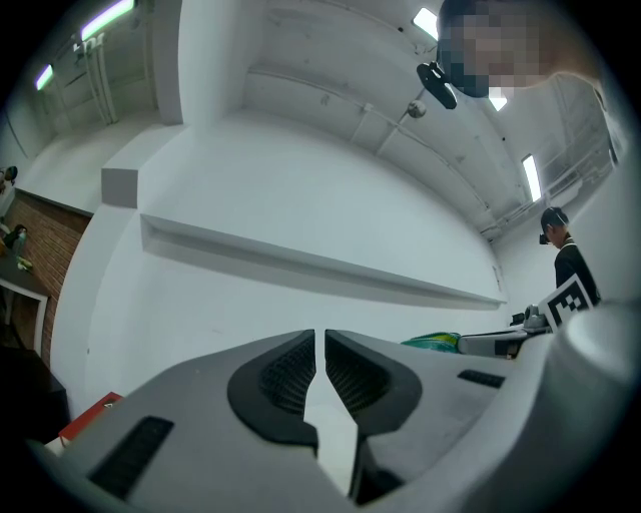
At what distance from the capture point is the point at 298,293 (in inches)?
32.04

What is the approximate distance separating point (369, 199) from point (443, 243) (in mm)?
1012

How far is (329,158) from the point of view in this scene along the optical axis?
1.222 metres

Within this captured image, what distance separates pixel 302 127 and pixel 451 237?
218.9 centimetres

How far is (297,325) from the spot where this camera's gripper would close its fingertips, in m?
0.710

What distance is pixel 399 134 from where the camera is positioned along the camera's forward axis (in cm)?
138.7

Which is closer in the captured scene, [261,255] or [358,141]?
[261,255]

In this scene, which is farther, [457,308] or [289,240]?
[457,308]

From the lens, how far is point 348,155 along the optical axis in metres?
1.379

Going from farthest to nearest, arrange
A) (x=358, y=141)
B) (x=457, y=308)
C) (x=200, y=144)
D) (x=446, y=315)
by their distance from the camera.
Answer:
(x=358, y=141)
(x=457, y=308)
(x=446, y=315)
(x=200, y=144)

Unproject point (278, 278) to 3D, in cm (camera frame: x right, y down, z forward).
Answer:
(-22.1, 11.9, 81.0)

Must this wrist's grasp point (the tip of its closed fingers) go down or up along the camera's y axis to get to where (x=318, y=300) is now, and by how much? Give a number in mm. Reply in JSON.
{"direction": "down", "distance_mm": 194}

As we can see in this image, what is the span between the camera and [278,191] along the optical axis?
86.0 centimetres

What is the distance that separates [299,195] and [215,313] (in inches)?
31.66

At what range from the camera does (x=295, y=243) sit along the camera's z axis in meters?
0.752

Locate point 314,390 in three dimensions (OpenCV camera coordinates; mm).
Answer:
(-21, 677, 618)

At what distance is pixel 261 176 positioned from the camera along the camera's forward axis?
34.07 inches

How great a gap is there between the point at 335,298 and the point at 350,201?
67.6cm

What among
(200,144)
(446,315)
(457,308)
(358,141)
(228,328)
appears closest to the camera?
(228,328)

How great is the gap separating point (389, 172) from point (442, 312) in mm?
1615

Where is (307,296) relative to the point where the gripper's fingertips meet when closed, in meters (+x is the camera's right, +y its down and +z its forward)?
(-0.071, 0.168, 0.716)

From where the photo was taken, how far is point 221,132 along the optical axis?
93.8 cm

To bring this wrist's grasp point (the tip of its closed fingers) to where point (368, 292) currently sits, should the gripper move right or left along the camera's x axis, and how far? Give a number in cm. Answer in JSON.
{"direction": "right", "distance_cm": 31.8}

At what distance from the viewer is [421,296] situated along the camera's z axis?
1.140 m

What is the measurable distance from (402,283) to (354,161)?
122.8 cm

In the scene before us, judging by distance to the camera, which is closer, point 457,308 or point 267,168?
point 267,168

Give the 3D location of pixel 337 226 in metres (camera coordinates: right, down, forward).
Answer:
(0.107, -0.178, 0.898)
